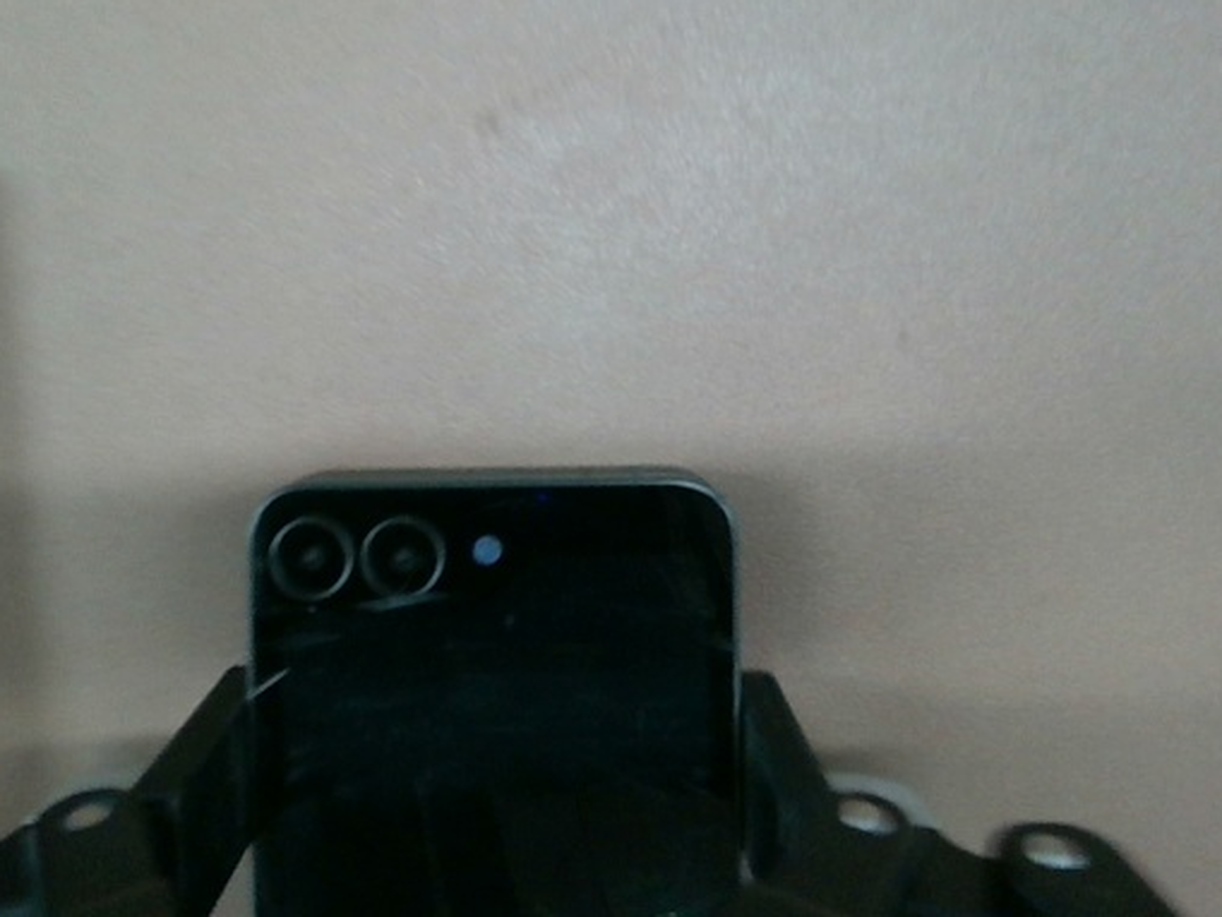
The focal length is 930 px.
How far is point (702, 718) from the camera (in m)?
0.13
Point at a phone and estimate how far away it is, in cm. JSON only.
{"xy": [500, 651], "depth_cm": 13.3}
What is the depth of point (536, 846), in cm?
13.1
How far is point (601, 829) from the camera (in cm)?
13.1
